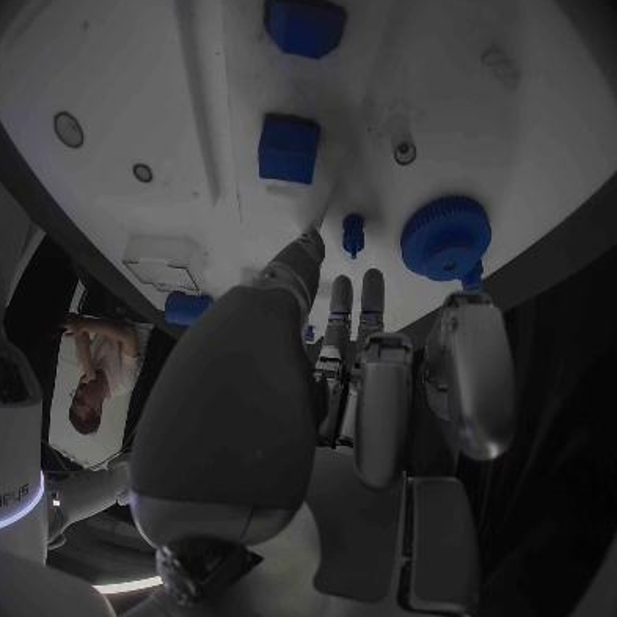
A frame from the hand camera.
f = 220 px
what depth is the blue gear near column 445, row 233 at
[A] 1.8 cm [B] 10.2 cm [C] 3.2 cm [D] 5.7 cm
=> [B] 10.2 cm
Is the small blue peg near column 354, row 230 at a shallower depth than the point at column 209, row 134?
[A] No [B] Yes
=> [A] No
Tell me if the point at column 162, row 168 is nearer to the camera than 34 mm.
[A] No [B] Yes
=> [A] No
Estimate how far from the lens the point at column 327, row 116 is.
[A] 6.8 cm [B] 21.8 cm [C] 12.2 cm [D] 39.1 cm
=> [A] 6.8 cm
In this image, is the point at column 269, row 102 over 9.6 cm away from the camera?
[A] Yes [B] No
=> [B] No
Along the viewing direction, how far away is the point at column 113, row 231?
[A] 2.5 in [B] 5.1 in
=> [B] 5.1 in
